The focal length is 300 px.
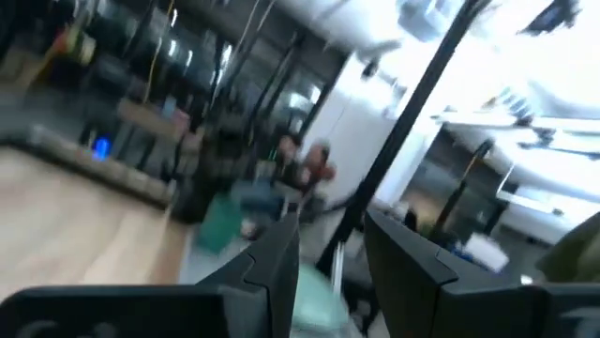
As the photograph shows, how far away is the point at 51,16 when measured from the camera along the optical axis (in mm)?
3465

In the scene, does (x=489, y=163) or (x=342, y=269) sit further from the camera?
(x=489, y=163)

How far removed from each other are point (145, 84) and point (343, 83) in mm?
2965

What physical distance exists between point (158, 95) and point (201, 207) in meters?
4.033

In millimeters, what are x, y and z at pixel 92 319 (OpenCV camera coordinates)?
(-25, 18, 36)

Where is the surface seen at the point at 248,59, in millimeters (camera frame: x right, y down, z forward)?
(-827, -1711, 4616)

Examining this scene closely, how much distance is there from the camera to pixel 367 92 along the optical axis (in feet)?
16.482

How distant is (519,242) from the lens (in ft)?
15.209

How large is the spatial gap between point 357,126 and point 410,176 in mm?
1209

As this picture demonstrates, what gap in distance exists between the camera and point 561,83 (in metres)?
2.865

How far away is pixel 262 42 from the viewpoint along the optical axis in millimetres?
4653

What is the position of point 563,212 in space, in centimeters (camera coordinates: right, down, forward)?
(377.1, 58.5, 434.7)

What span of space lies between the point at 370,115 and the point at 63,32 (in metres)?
4.284

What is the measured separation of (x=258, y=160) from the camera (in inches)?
22.15

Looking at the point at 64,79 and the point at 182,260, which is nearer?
the point at 182,260

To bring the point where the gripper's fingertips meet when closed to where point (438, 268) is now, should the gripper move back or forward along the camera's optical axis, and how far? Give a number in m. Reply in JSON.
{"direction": "back", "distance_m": 0.045}

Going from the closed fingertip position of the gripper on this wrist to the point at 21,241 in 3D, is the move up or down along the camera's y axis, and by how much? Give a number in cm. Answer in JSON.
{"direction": "down", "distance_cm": 6.8}

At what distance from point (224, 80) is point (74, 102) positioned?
6.290ft

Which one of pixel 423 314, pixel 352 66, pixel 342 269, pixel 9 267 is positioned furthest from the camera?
pixel 352 66

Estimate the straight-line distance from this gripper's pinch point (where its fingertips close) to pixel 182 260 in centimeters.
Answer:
48.2

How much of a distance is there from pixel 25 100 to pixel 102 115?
74.6cm

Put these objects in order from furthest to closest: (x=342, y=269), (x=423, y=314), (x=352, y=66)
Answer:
(x=352, y=66)
(x=342, y=269)
(x=423, y=314)

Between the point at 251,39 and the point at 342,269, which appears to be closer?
the point at 342,269

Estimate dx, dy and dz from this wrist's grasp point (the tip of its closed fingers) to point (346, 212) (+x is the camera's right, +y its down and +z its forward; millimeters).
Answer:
(104, 88, 695)

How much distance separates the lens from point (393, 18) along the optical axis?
12.138ft

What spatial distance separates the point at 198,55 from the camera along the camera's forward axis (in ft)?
14.101

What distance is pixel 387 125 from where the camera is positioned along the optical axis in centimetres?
501.7
